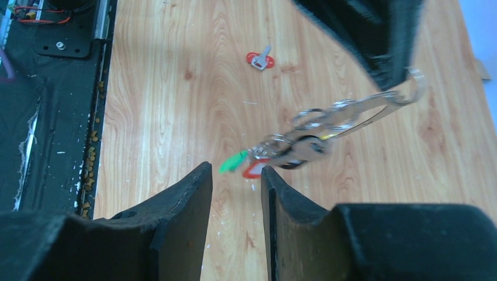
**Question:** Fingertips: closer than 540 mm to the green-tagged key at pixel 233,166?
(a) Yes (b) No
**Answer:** (a)

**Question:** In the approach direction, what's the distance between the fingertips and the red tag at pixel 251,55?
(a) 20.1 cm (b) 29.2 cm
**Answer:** (b)

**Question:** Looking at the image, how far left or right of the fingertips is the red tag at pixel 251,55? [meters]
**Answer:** Right 0.013 m.

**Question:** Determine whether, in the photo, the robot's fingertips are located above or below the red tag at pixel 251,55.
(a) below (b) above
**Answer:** (a)

